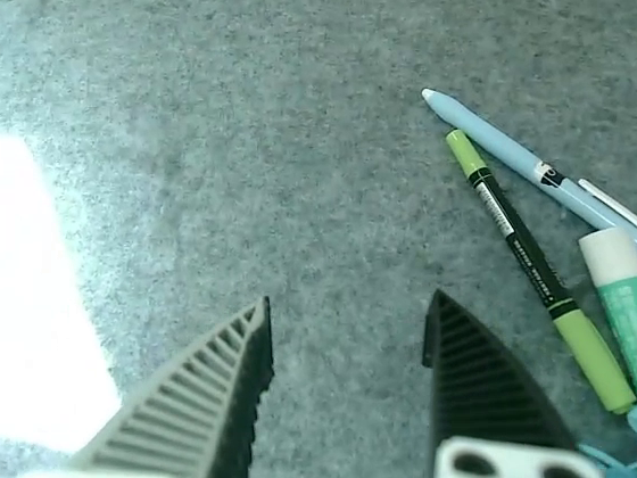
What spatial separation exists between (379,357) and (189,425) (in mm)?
128

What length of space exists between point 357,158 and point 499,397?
16.2 cm

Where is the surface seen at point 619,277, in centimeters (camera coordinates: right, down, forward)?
(11.3, 1.4, 19.3)

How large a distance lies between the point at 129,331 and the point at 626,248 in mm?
204

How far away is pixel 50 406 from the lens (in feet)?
0.70

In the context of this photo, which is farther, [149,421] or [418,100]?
[418,100]

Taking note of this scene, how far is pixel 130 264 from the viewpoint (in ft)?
0.77

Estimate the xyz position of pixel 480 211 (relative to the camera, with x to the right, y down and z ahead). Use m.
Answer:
(0.071, -0.012, 0.223)

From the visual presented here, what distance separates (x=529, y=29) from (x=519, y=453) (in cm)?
23.4

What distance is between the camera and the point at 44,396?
0.711 feet

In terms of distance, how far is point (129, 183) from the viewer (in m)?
0.25

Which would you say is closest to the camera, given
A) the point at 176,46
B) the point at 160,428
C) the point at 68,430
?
the point at 160,428

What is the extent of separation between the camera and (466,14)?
0.851 ft

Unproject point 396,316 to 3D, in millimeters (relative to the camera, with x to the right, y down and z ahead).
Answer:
(32, 32, 210)

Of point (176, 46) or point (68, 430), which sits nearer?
point (68, 430)

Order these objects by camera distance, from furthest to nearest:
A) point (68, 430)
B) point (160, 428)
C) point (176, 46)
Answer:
point (176, 46) > point (68, 430) > point (160, 428)

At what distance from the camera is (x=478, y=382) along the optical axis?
94mm

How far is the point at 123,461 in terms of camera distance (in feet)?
0.26

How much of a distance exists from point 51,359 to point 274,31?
191mm

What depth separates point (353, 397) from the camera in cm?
20.1

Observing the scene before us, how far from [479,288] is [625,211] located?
0.211 feet

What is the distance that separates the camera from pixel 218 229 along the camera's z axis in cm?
23.4

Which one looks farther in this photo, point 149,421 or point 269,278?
point 269,278
